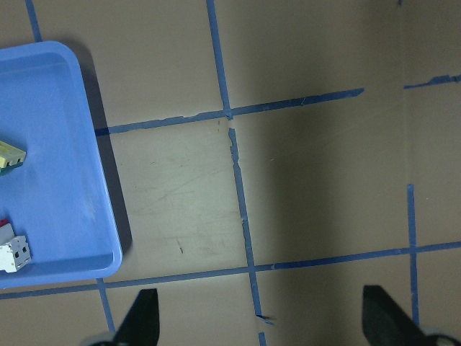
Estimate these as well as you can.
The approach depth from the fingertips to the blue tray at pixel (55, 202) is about 0.338 m.
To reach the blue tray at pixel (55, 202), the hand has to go left.
